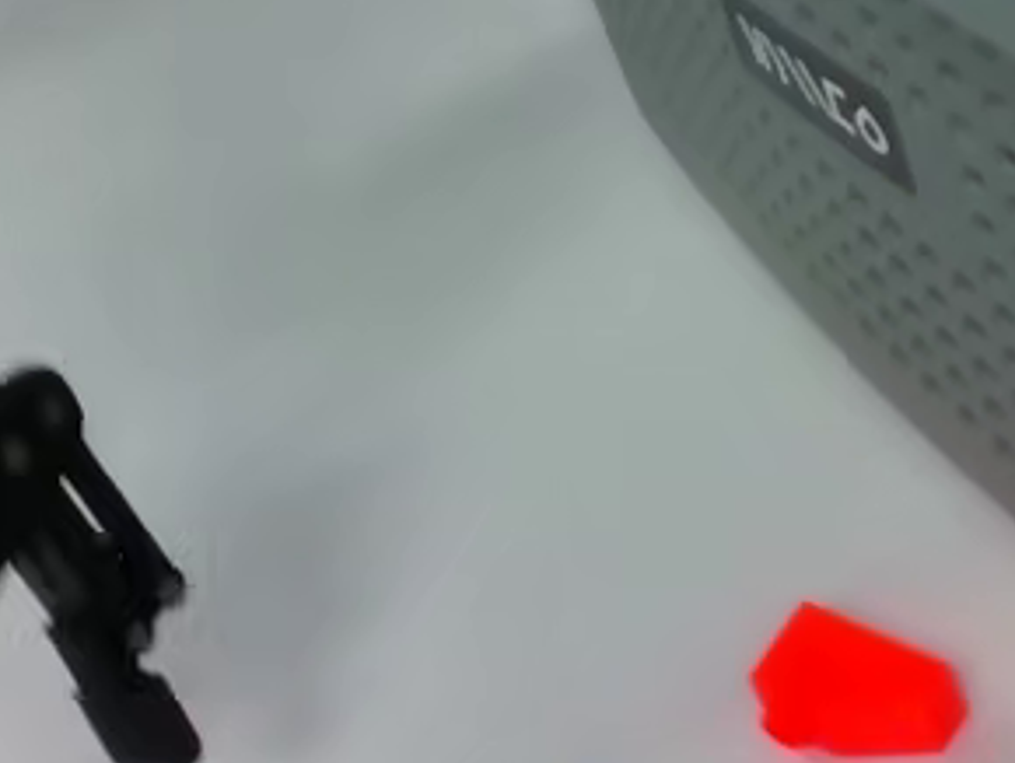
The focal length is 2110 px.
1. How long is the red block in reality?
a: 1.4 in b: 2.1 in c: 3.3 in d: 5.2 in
a: 1.4 in
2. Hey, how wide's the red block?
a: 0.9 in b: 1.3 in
a: 0.9 in
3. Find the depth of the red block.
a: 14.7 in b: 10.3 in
a: 14.7 in
